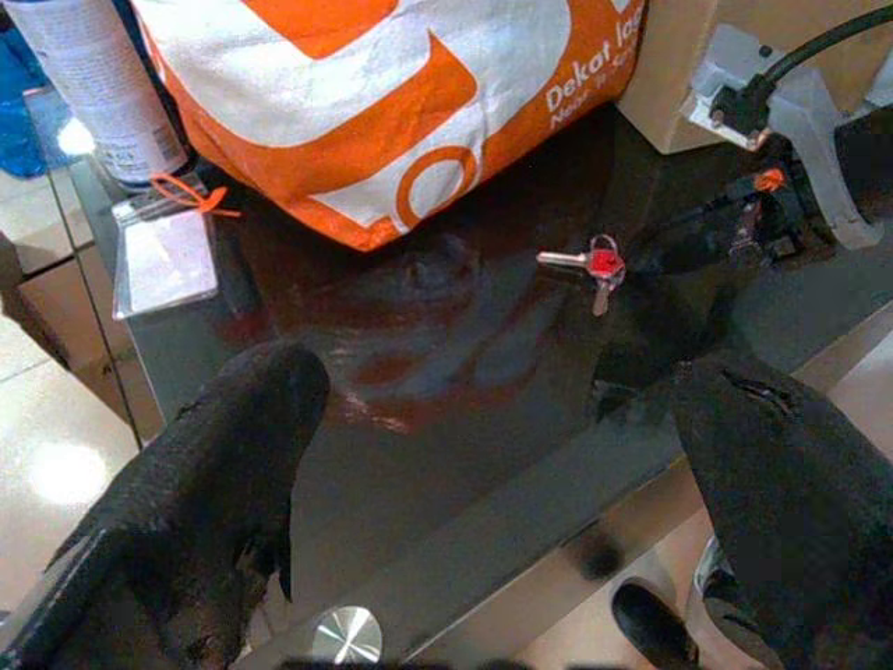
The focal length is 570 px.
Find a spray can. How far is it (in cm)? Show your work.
Pixel: (91, 85)
Opposite edges: (64, 100), (138, 54)
Span in pixels = √((138 - 64)² + (100 - 54)²) = 87 px
Real span ≈ 5.8 cm
Distance from the camera = focal length × real span / span in pixels = 570 × 5.8 / 87 = 38.0 cm
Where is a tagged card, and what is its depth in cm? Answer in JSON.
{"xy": [165, 253], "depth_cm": 37.7}
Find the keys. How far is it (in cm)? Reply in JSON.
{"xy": [599, 261], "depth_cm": 35.0}
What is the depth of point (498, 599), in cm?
27.6
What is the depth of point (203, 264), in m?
0.370
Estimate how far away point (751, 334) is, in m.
0.335
